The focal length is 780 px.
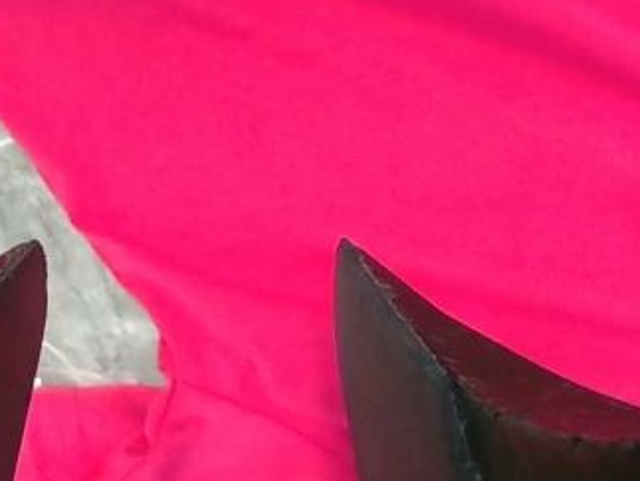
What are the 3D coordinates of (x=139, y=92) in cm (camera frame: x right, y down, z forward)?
(-6.3, -5.2, 26.6)

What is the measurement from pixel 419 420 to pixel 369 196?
0.18 meters

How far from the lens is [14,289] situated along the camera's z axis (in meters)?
0.12

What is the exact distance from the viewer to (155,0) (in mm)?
259

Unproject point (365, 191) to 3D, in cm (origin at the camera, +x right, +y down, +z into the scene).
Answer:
(1.5, -1.7, 26.7)

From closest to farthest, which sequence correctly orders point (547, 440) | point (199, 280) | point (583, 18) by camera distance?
point (547, 440) → point (583, 18) → point (199, 280)

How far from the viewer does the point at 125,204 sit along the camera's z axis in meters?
0.27

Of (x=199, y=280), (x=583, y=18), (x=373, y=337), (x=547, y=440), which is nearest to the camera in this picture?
(x=547, y=440)

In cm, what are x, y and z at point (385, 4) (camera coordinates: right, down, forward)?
(2.1, -7.8, 25.6)

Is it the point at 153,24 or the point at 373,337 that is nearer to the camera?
the point at 373,337

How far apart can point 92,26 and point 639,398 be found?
221 millimetres

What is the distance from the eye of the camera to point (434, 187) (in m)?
0.27

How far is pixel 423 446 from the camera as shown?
8.9 centimetres

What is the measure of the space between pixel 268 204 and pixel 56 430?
116 millimetres

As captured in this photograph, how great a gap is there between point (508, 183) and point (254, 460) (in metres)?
0.13

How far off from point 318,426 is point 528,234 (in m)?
0.10

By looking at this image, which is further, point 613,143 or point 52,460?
point 52,460

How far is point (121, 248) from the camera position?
0.27 m

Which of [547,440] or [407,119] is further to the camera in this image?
[407,119]

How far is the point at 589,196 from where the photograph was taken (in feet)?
0.86

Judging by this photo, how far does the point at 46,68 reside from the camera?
10.49 inches

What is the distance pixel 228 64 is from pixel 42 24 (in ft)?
0.23

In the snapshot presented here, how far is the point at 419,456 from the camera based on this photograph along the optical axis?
0.300 feet
